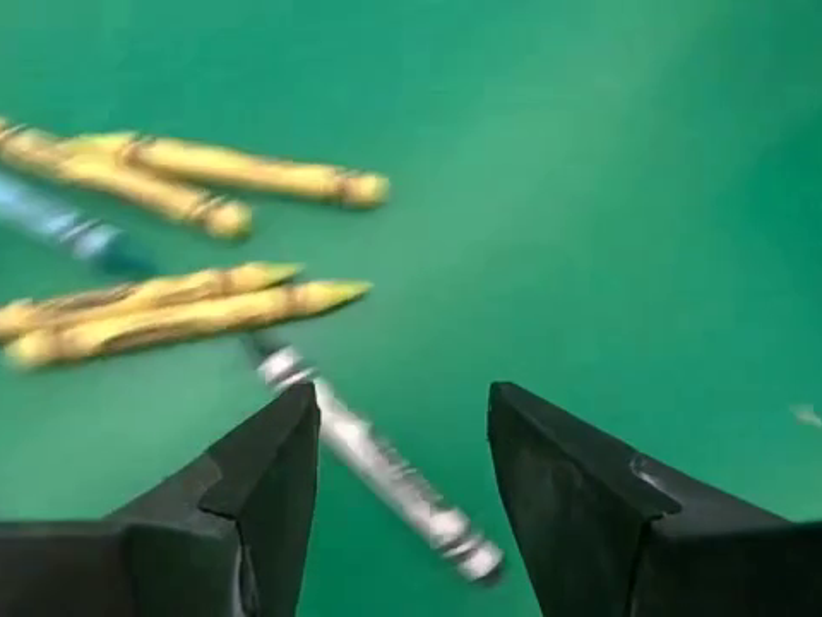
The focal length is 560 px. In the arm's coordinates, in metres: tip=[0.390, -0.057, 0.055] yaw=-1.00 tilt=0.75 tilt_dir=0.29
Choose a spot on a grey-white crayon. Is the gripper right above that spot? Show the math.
Grey-white crayon: at (381, 463)
Going straight down, the gripper lands at: (347, 443)
Offset right in the picture: about 0.010 m
Offset up in the picture: about -0.005 m
Picture right, in the arm's axes = (cos(yaw), sin(yaw)) = (cos(-1.00), sin(-1.00)) = (0.540, -0.841)
Picture up, in the arm's axes = (-sin(yaw), cos(yaw)) = (0.841, 0.540)
Move = offset right * picture right + offset up * picture up = 0.010 * (0.540, -0.841) + (-0.005) * (0.841, 0.540) = (0.001, -0.011) m
Goal = tip + move = (0.390, -0.057) + (0.001, -0.011) = (0.391, -0.068) m
Length of the move = sqrt(0.001^2 + (-0.011)^2) = 0.011 m
Lined up (within 0.02 m)? 0.011 < 0.02, so yes
